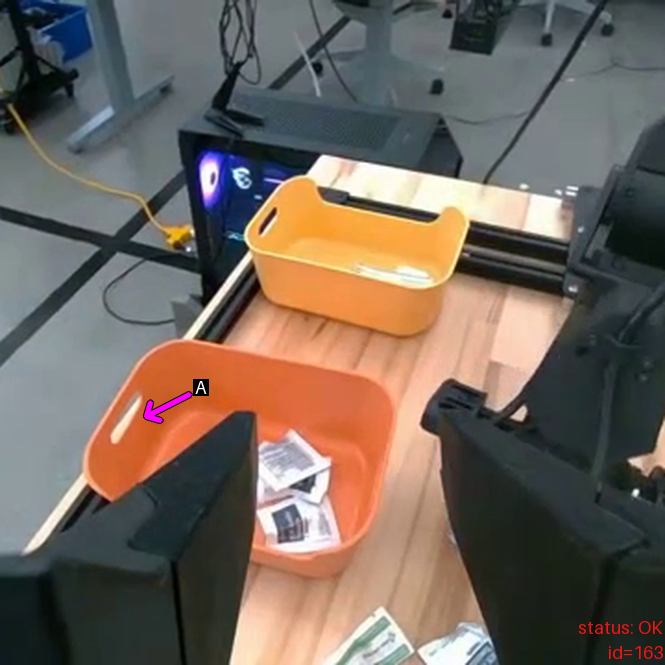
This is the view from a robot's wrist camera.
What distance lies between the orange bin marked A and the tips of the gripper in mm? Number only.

395

